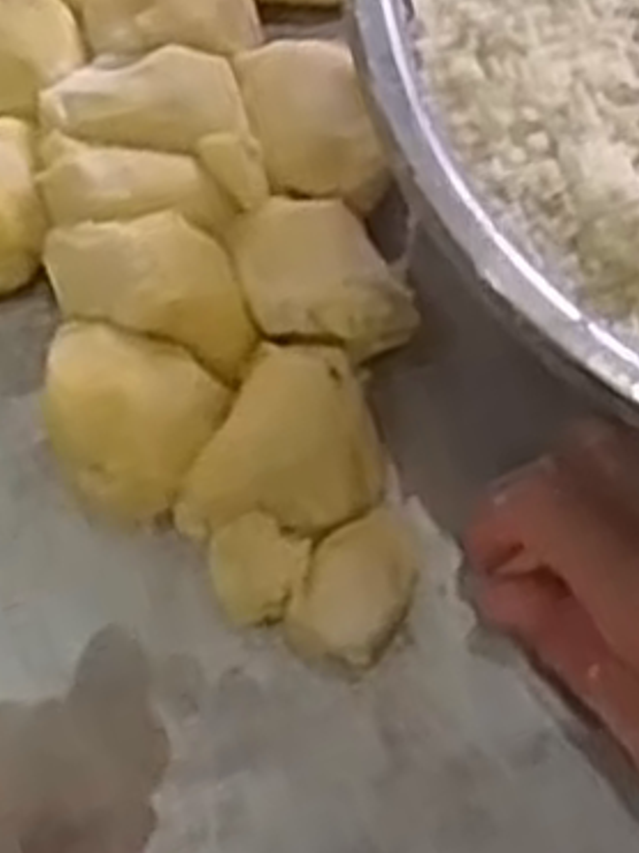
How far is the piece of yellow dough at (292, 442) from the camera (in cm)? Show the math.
Opposite edges: (182, 486), (384, 486)
Real size ≈ 5.4 cm
Size in the image = 384 - 182 = 202 px
Focal length ≈ 1660 px
Depth = focal length × real size / size in the image = 1660 × 5.4 / 202 = 44.4 cm
